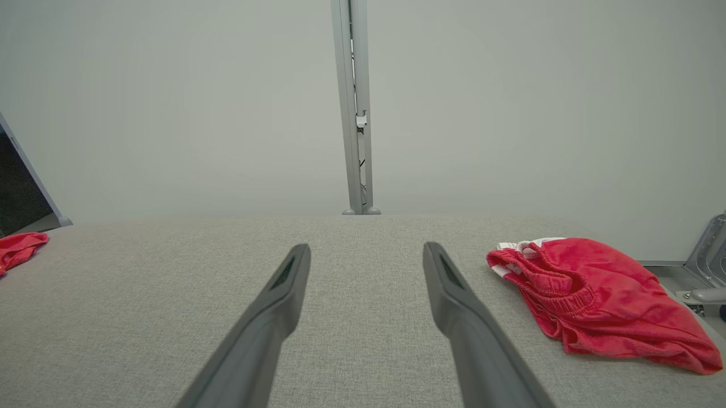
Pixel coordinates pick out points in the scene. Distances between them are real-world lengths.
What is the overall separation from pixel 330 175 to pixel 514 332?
594 millimetres

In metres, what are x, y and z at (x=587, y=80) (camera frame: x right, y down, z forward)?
(0.492, -0.318, 0.596)

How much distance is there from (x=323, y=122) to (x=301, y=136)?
69 millimetres

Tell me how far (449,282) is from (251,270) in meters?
0.317

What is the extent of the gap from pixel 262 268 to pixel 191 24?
2.014ft

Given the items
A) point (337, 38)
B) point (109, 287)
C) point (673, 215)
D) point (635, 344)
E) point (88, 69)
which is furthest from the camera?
point (673, 215)

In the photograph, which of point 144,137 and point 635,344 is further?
point 144,137

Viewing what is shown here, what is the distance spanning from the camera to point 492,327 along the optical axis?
0.071 m

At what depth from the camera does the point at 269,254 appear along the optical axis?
1.253 ft

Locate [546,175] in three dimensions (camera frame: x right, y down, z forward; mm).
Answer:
(469, -127, 709)

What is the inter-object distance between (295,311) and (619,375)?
0.284 m

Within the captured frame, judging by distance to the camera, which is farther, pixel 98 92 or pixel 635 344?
pixel 98 92

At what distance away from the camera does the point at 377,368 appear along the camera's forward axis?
233mm

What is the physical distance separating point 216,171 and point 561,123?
88.5cm

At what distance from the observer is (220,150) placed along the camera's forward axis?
743mm

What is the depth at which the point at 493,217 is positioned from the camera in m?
0.466

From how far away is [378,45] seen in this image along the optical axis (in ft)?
1.979

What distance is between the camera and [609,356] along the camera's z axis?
0.226 m

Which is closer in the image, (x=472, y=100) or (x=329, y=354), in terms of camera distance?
(x=329, y=354)

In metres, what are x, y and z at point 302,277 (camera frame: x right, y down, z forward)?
(-0.020, 0.017, 0.092)

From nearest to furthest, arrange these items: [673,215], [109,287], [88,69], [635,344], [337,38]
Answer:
[635,344], [109,287], [337,38], [88,69], [673,215]

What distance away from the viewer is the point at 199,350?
254mm

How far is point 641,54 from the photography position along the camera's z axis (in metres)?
0.557
